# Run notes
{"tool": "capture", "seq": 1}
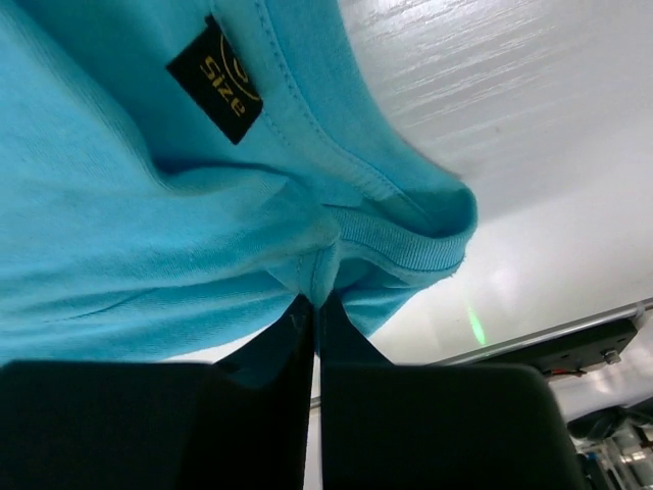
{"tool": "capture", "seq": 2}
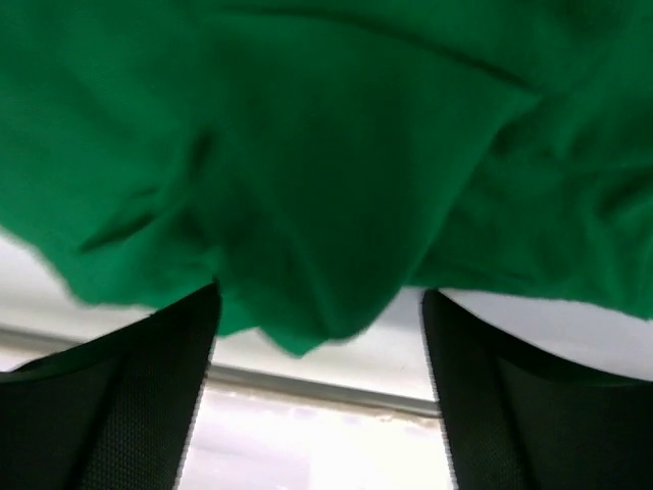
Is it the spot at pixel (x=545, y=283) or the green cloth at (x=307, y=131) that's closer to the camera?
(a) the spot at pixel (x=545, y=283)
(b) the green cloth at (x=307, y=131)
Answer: b
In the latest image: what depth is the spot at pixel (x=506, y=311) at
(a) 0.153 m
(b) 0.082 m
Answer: a
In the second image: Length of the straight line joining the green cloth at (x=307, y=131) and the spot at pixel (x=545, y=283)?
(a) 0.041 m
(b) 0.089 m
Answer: b
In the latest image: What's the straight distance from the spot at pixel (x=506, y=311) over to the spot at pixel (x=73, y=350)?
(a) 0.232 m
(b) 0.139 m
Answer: b
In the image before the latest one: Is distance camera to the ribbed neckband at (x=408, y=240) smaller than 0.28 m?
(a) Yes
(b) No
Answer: a
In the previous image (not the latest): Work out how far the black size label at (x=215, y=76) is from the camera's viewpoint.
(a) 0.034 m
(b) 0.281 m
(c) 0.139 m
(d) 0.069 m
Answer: d
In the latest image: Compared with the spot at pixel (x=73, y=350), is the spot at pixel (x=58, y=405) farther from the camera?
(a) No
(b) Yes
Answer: a
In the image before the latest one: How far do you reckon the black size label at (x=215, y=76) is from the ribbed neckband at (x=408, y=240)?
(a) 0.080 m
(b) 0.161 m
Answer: a
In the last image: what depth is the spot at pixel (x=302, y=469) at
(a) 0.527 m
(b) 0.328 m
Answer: b
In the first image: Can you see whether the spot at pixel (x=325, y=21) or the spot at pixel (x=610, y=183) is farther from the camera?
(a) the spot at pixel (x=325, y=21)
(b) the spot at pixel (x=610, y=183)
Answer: b
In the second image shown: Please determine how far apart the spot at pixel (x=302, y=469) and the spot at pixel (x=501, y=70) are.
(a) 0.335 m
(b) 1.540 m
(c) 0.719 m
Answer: a
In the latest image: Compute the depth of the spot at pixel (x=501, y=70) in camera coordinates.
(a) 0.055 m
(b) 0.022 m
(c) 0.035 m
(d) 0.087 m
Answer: d
